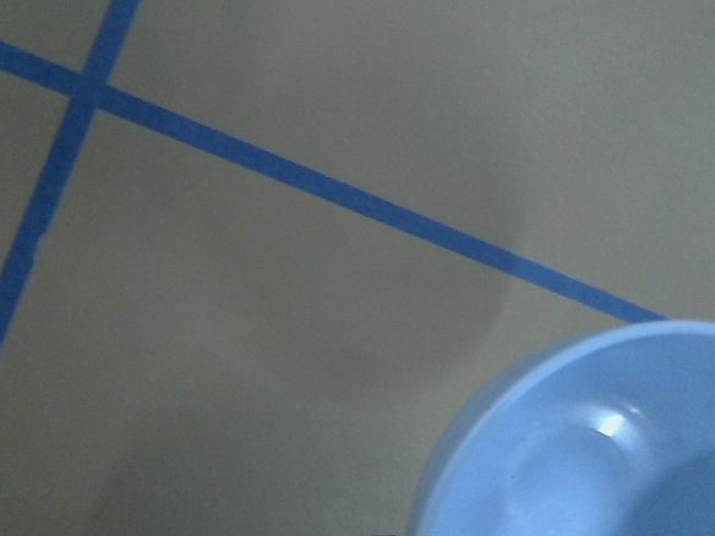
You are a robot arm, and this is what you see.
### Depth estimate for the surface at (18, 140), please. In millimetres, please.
218 mm

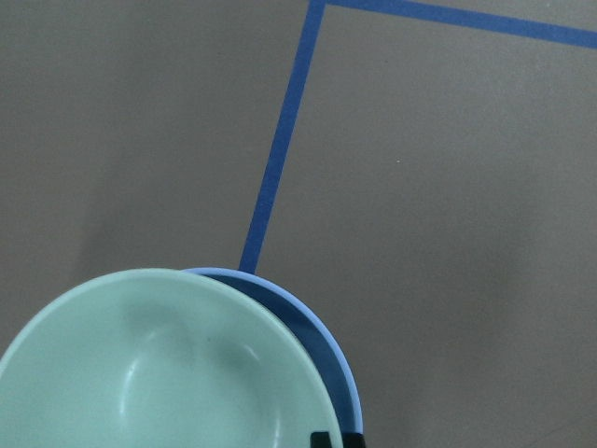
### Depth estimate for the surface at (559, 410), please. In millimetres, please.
222 mm

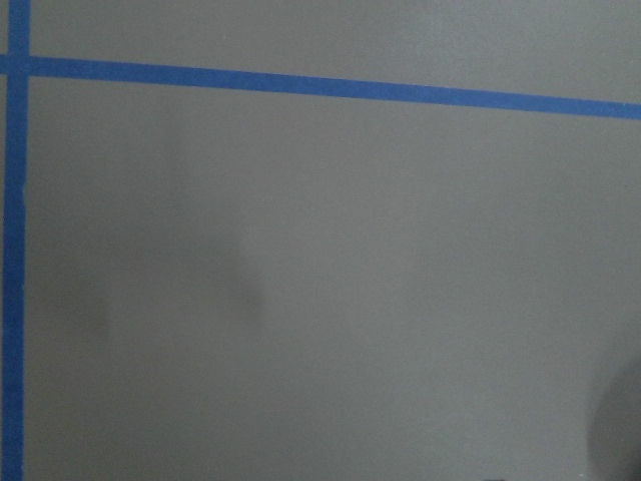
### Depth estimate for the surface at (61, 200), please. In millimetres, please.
234 mm

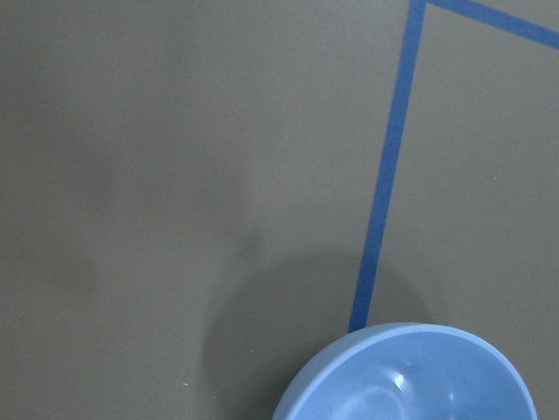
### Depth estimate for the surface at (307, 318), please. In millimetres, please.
255 mm

